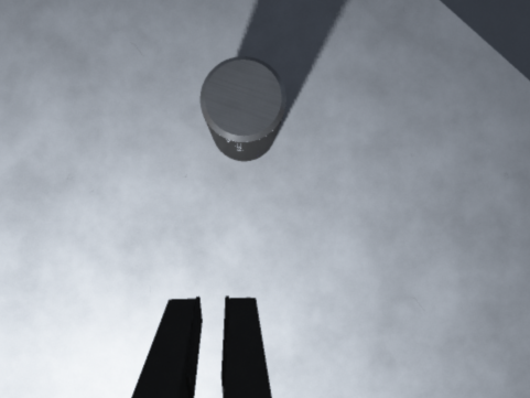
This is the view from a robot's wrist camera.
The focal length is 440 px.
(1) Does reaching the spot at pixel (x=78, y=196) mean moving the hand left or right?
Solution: left
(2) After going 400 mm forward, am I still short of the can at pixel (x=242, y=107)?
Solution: No
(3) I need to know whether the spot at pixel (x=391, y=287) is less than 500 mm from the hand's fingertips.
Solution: Yes
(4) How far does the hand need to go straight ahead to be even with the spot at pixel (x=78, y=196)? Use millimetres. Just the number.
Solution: 304
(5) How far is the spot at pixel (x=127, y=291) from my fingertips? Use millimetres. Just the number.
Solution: 358
